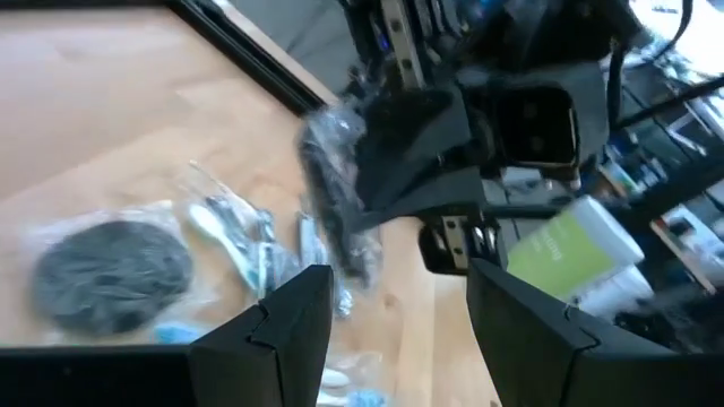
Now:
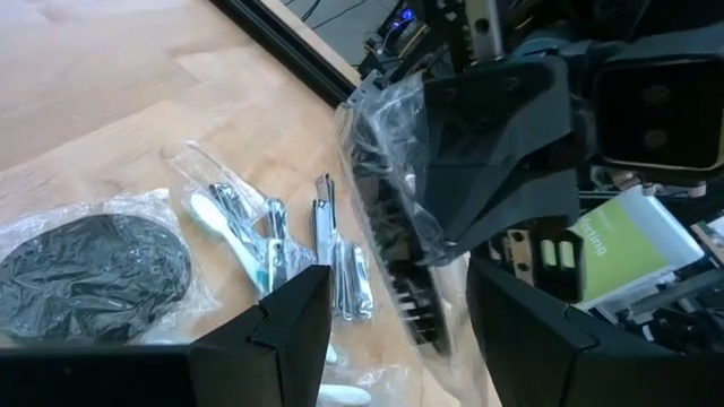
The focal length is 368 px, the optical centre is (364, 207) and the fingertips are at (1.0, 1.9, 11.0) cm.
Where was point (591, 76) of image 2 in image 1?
[490, 99]
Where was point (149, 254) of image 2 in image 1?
[159, 254]
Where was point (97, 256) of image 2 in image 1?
[116, 254]
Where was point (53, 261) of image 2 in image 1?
[80, 258]
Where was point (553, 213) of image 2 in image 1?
[464, 199]
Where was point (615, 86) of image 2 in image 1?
[508, 106]
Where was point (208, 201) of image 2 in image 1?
[206, 211]
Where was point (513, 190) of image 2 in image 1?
[428, 180]
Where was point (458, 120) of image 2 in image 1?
[394, 133]
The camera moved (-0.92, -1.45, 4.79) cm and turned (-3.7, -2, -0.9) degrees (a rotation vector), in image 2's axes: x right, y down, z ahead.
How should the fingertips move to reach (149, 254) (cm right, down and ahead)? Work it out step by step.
Same point in image 1: (159, 254)
Lens distortion: small
With the camera's turn undone = (159, 254) rotated by (3.7, 2, 0.9) degrees = (176, 226)
Disparity in y = 226 - 254 = -28 px
Pixels from centre = 226 - 207 = 19 px
Depth = (focal length * move down - pixels from centre * move ahead) / disparity = (368 * (-1.45) - 19 * 4.79) / (-28) = (-533.6 - 91.01) / (-28) = -624.61 / (-28) = 22.3 cm
Right of the camera ≈ -13.2 cm
Down from the camera ≈ 2.9 cm
From the fingertips = (right, down, depth) - fingertips = (-13.2, 2.9, 22.3) - (1.0, 1.9, 11.0) = (-14.2, 1.0, 11.3) cm
Is that point where the fingertips would close? no
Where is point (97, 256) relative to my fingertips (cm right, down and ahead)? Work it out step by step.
Same point in image 1: (116, 254)
Lens distortion: small
With the camera's turn undone = (116, 254) rotated by (3.7, 2, 0.9) degrees = (135, 226)
Disparity in x = 135 - 97 = 38 px
Pixels from centre = 135 - 364 = -229 px
Depth = (focal length * move right - pixels from centre * move ahead) / disparity = (368 * (-0.92) - (-229) * 4.79) / 38 = (-338.56 - (-1096.91)) / 38 = 758.35 / 38 = 20.0 cm
Right of the camera ≈ -14.7 cm
Down from the camera ≈ 2.7 cm
From the fingertips = (right, down, depth) - fingertips = (-14.7, 2.7, 20.0) - (1.0, 1.9, 11.0) = (-15.7, 0.8, 9.0) cm
Is that point where the fingertips would close? no
